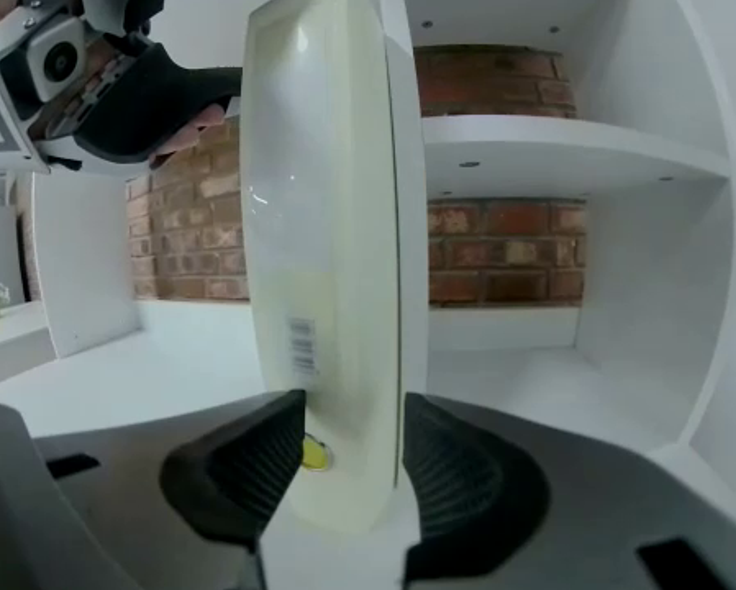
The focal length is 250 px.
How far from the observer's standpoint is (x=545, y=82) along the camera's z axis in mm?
302

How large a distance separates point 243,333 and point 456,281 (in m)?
0.395

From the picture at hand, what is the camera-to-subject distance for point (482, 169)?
0.578ft

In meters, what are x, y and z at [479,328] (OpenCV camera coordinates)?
(0.166, 0.052, 0.357)

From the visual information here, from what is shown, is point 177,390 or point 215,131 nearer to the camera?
point 177,390

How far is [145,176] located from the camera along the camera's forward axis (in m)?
0.481

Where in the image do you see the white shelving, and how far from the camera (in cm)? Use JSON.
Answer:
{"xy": [561, 148], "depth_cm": 10.8}

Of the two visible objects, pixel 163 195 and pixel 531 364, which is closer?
pixel 531 364

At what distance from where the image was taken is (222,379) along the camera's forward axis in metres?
0.339

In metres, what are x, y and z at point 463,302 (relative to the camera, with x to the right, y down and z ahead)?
(0.167, 0.014, 0.427)

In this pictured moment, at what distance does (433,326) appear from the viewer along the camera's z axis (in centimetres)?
37.0

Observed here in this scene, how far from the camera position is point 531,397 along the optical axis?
0.793 ft

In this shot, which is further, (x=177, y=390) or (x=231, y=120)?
(x=231, y=120)

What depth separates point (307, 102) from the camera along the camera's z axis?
80 millimetres

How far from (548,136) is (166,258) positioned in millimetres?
753

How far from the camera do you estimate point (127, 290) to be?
0.469 m

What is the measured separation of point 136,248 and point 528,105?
39.49 inches

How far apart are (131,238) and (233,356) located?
55.1cm
